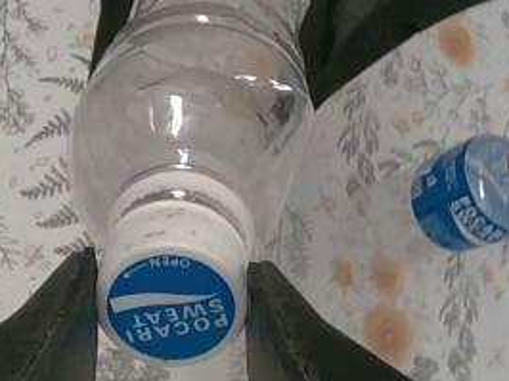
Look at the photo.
After the round blue printed screw cap near [169, 299] and the blue-labelled bottle near [483, 188] trade places, the blue-labelled bottle near [483, 188] ends up on which side of where it started in the image, left or right?
Answer:
left
In a camera frame with z pointing forward, is the z-offset from the blue-labelled bottle near [483, 188] to the round blue printed screw cap near [169, 299] negative or positive?
Answer:
negative
At the same distance, could all of the blue-labelled bottle near [483, 188] be captured in a frame sized to just contain the round blue printed screw cap near [169, 299]?
Answer:
no
Which would take more wrapping paper to cover completely, the round blue printed screw cap near [169, 299] or the blue-labelled bottle near [483, 188]?
Answer:
the blue-labelled bottle
In a depth map where nearer surfaces are rendered brighter, which of the blue-labelled bottle near [483, 188] or the round blue printed screw cap near [169, 299] would appear darker?
Answer:
the blue-labelled bottle
